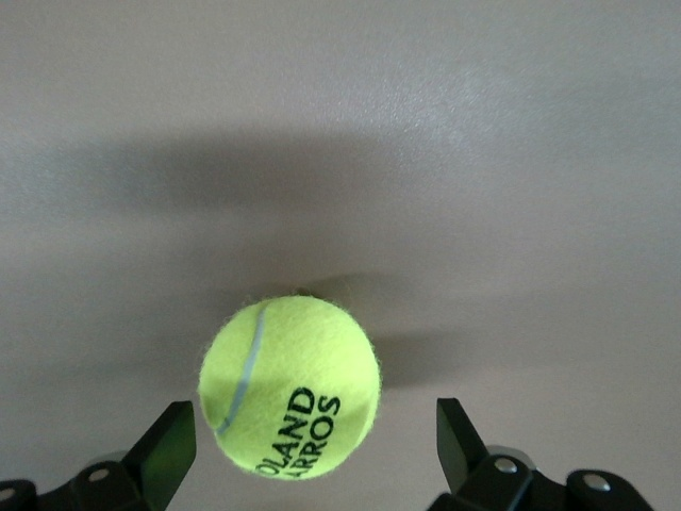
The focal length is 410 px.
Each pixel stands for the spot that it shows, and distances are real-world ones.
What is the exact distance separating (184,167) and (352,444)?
12.6 cm

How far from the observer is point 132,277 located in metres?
0.181

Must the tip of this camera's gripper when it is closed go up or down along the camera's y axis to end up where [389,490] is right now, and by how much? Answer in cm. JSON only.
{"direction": "down", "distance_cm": 6.2}

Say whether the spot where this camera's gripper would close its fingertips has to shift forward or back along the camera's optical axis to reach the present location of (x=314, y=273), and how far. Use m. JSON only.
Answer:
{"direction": "forward", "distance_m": 0.020}

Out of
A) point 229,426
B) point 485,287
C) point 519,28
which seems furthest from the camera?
point 485,287

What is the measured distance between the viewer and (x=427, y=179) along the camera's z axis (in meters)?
0.175

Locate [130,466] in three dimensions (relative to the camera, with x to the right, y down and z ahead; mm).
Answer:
(-59, 58, 112)

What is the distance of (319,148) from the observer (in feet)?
0.558

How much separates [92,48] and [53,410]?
0.164m

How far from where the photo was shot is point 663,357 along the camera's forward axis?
200 mm

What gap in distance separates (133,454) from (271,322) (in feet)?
0.184

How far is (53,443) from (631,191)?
0.295 metres

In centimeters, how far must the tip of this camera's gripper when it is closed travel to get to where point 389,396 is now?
5.0

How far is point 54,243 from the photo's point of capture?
17.6 cm

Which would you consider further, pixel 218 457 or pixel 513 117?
pixel 218 457

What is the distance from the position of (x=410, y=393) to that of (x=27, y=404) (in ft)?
0.601

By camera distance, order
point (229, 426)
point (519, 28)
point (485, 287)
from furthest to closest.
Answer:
point (485, 287) > point (519, 28) > point (229, 426)

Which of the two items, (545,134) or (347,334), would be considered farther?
(545,134)

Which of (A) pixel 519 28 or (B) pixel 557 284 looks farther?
(B) pixel 557 284

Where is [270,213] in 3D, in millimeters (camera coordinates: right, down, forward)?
(-31, -19, 176)

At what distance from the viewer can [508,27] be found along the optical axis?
16.1 centimetres

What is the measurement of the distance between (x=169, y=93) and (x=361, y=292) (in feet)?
0.375

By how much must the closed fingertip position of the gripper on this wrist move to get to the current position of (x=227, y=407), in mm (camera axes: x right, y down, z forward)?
(-28, -10, -28)

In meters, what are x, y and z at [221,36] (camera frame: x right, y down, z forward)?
(-0.047, -0.085, 0.158)

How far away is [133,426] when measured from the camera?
0.199 meters

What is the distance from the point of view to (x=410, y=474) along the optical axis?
0.695ft

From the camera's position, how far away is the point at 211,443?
0.203m
